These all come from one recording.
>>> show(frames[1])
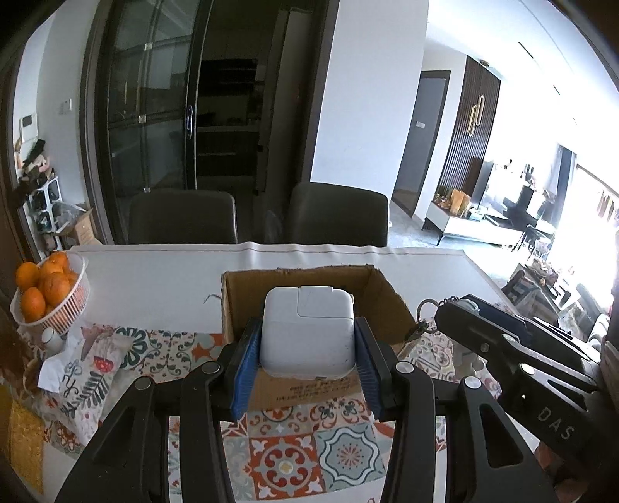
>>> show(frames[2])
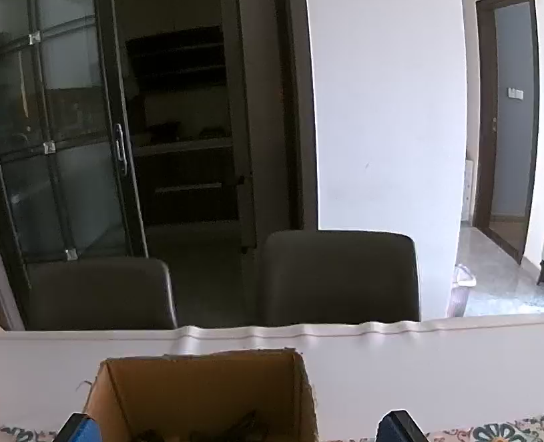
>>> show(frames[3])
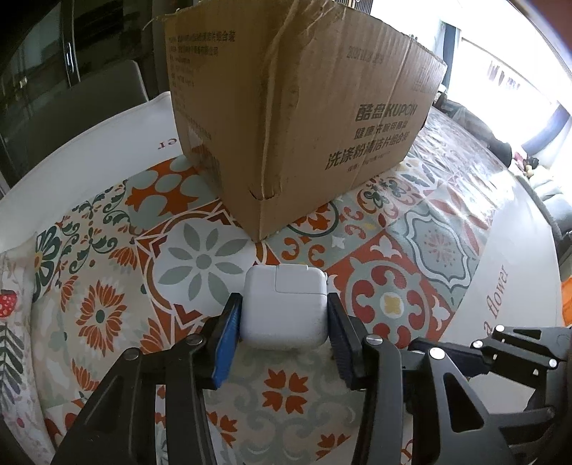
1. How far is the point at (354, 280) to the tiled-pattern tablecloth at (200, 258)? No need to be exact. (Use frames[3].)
about 110 millimetres
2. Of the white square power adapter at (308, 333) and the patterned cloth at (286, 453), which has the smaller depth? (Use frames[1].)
the white square power adapter
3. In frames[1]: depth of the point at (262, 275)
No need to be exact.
about 325 millimetres
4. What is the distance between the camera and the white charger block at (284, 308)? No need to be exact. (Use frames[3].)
about 104 millimetres
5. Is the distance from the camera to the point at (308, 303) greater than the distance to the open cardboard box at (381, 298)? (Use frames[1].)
no
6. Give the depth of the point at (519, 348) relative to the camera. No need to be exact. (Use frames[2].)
about 664 millimetres
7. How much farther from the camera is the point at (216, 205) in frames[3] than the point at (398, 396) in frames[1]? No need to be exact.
109 millimetres
